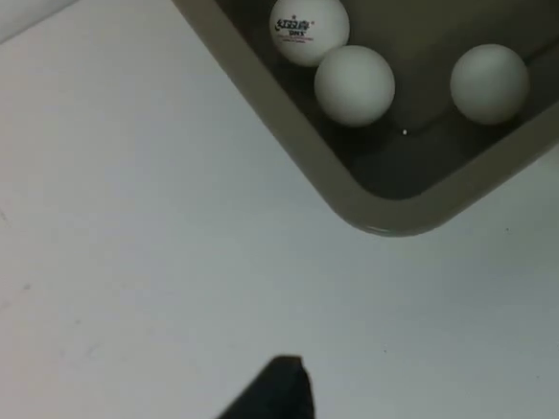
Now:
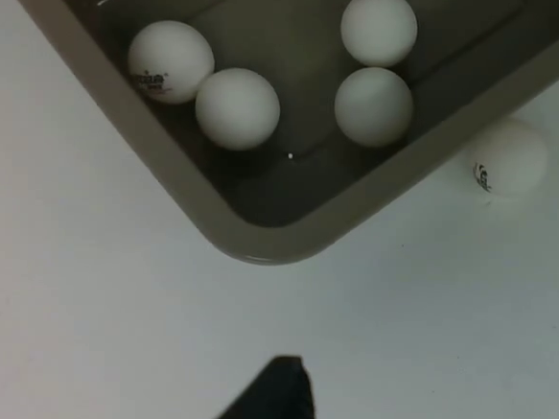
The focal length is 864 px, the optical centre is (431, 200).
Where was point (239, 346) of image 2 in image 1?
[352, 316]
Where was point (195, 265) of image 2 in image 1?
[311, 236]
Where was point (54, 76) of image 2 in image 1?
[181, 50]
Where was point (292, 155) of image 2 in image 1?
[407, 132]
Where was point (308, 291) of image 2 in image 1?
[419, 266]
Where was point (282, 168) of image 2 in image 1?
[396, 145]
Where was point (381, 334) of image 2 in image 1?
[490, 310]
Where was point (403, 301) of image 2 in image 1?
[513, 279]
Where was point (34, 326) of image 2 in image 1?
[162, 289]
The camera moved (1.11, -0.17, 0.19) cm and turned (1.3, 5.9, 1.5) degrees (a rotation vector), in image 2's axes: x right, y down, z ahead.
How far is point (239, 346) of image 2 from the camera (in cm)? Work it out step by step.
In image 1: (352, 316)
Lens distortion: small
With the camera's turn undone = (352, 316) rotated by (-1.3, -5.9, -1.5) degrees = (264, 341)
Parallax in x = 264 − 239 = 25 px
Pixels from centre = 264 − 431 = -167 px
Depth = (focal length × move right − pixels from centre × move ahead) ÷ parallax = (864 × 1.11 − (-167) × 0.19) ÷ 25 = (959.04 − (-31.73)) ÷ 25 = 990.77 ÷ 25 = 39.6 cm
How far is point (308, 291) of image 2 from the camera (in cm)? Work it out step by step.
In image 1: (419, 266)
Lens distortion: small
With the camera's turn undone = (419, 266) rotated by (-1.3, -5.9, -1.5) degrees = (331, 288)
Parallax in x = 331 − 308 = 23 px
Pixels from centre = 331 − 431 = -100 px
Depth = (focal length × move right − pixels from centre × move ahead) ÷ parallax = (864 × 1.11 − (-100) × 0.19) ÷ 23 = (959.04 − (-19)) ÷ 23 = 978.04 ÷ 23 = 42.5 cm
